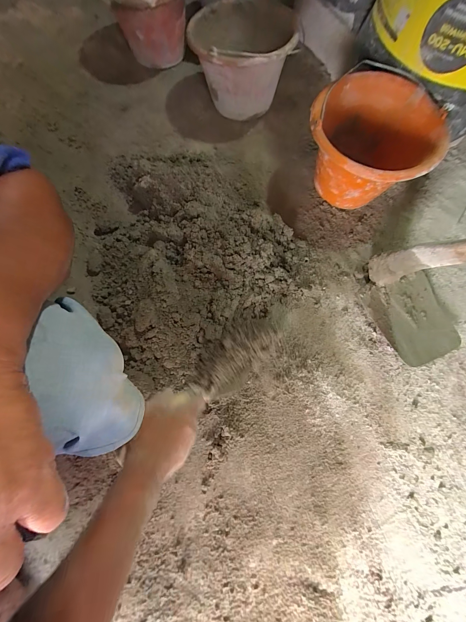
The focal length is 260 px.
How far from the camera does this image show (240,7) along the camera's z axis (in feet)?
1.856

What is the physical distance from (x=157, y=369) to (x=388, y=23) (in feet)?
2.609

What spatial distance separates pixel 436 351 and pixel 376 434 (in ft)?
0.667

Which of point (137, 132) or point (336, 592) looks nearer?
point (336, 592)

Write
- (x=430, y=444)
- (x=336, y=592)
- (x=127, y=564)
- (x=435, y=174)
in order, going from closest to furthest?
(x=127, y=564) → (x=336, y=592) → (x=430, y=444) → (x=435, y=174)

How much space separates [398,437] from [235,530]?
327mm

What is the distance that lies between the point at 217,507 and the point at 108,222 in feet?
1.959

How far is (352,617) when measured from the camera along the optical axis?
40.1 centimetres

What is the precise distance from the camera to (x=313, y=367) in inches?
19.70

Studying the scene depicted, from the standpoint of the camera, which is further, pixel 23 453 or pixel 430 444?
pixel 430 444

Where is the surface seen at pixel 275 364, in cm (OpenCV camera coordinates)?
(8.3, 10.1, 49.6)

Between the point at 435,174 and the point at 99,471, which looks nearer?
the point at 99,471

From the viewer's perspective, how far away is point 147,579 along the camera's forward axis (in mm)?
409

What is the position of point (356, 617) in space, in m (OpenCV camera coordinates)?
(0.189, 0.468, 0.402)

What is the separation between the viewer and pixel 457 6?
0.395 meters

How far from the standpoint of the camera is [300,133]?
678 mm

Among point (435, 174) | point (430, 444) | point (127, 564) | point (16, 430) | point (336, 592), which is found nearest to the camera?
point (16, 430)

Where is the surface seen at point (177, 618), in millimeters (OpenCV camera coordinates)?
(-84, 465, 399)

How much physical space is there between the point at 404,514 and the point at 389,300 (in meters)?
0.383

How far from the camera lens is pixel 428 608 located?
40.4 cm

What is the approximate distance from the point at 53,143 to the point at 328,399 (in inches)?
35.29

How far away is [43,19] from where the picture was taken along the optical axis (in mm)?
757

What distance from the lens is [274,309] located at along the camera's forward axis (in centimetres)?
53.0
